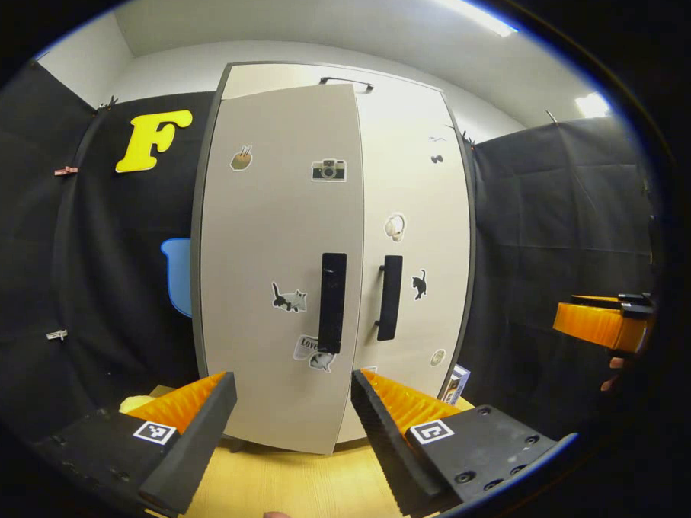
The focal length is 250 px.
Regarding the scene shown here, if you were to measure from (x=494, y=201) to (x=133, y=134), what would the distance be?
1568 mm

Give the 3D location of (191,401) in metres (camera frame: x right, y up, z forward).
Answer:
(-0.073, -0.084, 0.085)

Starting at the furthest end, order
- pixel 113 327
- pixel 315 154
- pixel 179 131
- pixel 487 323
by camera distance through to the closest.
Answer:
pixel 487 323 > pixel 179 131 > pixel 113 327 > pixel 315 154

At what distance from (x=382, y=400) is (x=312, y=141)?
1.067ft

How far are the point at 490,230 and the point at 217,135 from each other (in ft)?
3.580

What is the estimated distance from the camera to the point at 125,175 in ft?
1.828

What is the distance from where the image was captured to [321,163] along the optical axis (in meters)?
0.289

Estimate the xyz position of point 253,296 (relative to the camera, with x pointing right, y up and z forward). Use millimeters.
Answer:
(-119, -57, 298)

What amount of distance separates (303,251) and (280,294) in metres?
0.068

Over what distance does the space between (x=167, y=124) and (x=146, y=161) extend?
202mm

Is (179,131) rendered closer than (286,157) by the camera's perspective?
No

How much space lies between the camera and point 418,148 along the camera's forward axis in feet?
1.218

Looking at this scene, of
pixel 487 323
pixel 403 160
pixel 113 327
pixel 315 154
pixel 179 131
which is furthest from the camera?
pixel 487 323

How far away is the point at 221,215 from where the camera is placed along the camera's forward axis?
0.997 ft

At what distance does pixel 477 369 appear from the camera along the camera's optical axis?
0.917 metres

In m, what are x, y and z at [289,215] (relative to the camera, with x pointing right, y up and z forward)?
(-0.068, 0.062, 0.293)

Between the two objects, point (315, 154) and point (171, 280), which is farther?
point (171, 280)

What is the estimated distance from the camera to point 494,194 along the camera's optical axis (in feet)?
3.139

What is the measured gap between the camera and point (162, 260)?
0.656m

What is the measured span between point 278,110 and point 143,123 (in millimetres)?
801

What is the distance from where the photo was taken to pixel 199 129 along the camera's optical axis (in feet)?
2.215

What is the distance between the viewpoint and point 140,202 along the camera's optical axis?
601 millimetres

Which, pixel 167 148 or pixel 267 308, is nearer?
pixel 267 308
